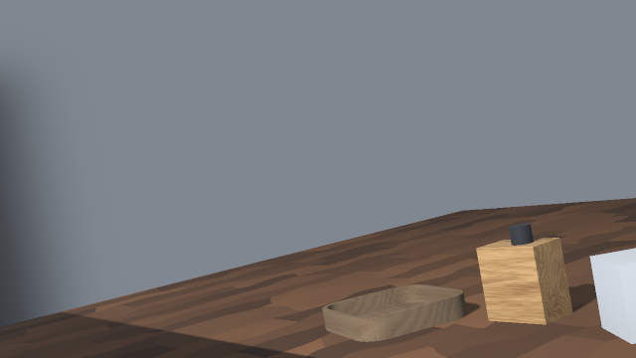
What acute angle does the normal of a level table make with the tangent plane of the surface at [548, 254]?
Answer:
roughly 0 degrees
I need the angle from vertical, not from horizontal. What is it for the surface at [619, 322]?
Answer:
roughly 0 degrees
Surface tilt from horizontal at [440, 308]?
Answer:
roughly 90 degrees
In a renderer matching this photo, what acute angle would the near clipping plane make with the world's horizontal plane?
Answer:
roughly 89 degrees
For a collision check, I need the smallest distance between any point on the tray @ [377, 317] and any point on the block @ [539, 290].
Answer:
roughly 0.035 meters
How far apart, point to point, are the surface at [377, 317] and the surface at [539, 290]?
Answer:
roughly 0.143 meters
